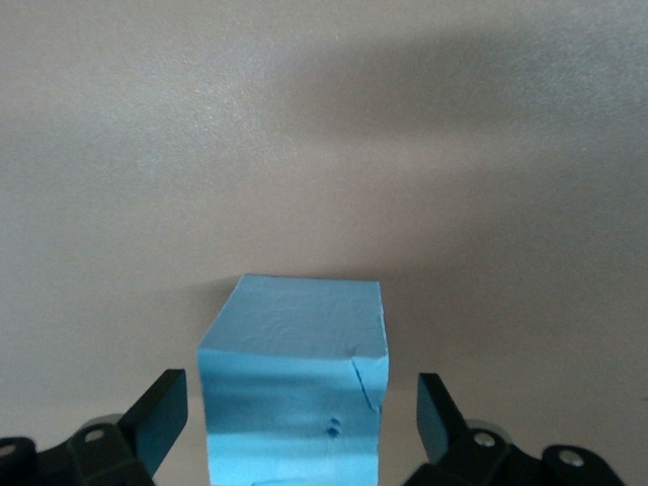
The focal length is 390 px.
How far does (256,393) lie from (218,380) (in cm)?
1.2

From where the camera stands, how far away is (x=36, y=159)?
0.157 meters

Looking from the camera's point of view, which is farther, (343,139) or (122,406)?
(122,406)

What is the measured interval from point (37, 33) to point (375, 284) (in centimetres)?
15.5

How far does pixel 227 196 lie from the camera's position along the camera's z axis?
156 mm

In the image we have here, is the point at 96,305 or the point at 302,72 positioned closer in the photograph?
the point at 302,72

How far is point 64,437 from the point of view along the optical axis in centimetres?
20.8

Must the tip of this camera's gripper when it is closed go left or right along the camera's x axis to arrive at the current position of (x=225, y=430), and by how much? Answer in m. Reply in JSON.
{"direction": "left", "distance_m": 0.022}

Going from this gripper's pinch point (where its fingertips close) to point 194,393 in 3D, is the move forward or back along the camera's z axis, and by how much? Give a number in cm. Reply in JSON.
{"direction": "forward", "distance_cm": 2.6}

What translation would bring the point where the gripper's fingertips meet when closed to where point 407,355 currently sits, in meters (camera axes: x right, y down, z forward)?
(0.046, -0.014, 0.011)

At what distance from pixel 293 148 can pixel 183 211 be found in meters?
0.052

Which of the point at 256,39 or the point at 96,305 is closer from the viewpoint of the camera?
the point at 256,39

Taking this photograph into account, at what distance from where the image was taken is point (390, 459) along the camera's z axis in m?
0.196

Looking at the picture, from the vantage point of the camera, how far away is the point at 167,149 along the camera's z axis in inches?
5.97

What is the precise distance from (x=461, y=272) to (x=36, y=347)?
20.1cm

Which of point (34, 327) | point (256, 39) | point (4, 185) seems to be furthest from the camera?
point (34, 327)

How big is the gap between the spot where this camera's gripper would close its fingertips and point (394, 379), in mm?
44

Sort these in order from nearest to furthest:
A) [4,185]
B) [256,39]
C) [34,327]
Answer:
[256,39], [4,185], [34,327]

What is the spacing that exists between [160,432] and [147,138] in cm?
10.6

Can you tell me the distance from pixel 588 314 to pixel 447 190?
8.1 centimetres

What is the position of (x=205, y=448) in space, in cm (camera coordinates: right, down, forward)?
(-6.4, 10.5, 20.3)

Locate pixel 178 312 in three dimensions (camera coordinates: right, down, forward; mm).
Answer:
(-67, 29, 176)

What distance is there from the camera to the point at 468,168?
146 mm

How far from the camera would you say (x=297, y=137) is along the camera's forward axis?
14.7 centimetres

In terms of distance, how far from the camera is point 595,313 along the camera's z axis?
6.37 inches

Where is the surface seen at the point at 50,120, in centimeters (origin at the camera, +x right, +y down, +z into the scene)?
(-10.8, -4.9, 15.1)

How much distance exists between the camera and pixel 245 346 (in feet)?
0.387
